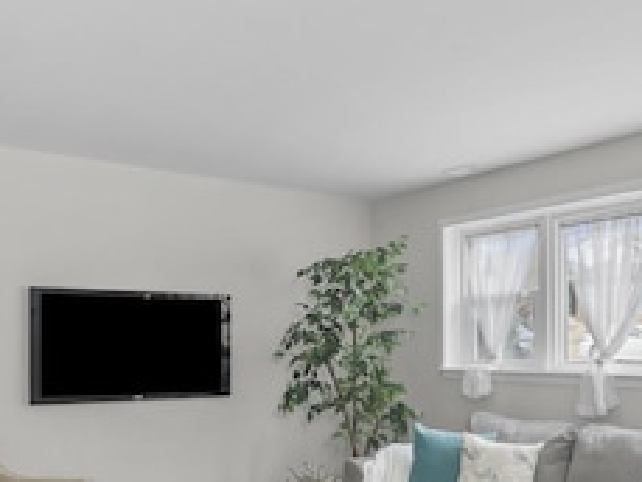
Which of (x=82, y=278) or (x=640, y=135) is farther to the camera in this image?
(x=82, y=278)

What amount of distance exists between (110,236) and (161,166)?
0.55 meters

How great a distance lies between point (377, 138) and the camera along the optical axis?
14.6 ft

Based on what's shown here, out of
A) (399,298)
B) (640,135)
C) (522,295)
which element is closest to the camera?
(640,135)

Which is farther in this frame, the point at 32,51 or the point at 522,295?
the point at 522,295

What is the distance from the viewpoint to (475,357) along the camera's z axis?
5381mm

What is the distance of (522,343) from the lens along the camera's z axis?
501 centimetres

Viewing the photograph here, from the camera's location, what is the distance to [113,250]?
525 centimetres

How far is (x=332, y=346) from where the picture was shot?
5.06m

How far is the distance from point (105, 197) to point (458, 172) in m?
2.21

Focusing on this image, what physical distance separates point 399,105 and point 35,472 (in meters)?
3.03

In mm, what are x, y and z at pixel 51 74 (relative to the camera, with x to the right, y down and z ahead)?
(-1083, -669, 3706)

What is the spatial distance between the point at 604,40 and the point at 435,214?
2759 mm

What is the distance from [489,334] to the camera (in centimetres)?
515

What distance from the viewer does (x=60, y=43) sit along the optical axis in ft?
11.0

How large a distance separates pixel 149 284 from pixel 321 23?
278cm

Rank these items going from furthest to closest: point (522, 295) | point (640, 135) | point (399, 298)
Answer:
point (399, 298) → point (522, 295) → point (640, 135)

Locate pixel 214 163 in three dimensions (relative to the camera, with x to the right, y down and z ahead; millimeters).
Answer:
(-617, -451, 5238)

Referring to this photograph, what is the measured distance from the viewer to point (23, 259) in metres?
4.99

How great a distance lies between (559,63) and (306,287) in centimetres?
305

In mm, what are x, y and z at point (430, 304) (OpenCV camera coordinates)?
(803, 462, 5606)

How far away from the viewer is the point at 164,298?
5.29m

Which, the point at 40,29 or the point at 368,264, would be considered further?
the point at 368,264
